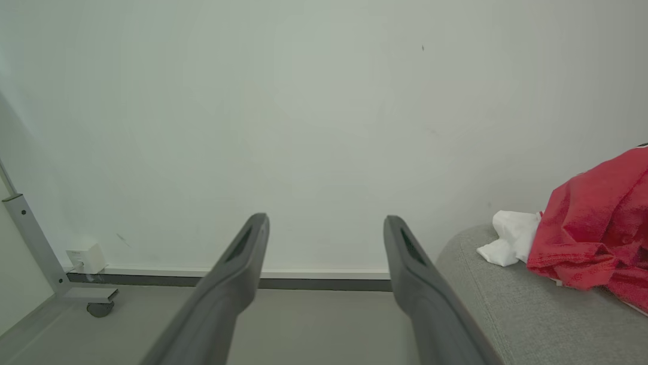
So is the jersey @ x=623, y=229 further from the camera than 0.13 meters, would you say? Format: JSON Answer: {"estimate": true}
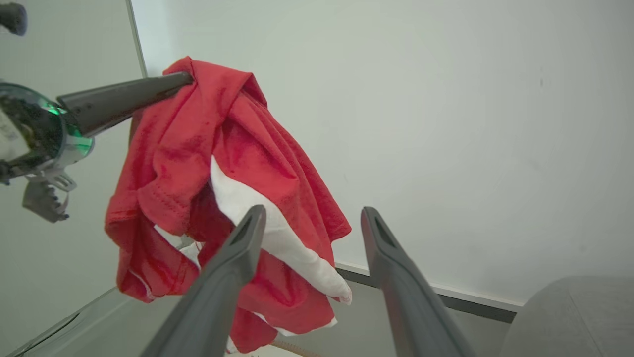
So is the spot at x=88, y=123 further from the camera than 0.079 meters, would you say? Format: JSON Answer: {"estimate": true}
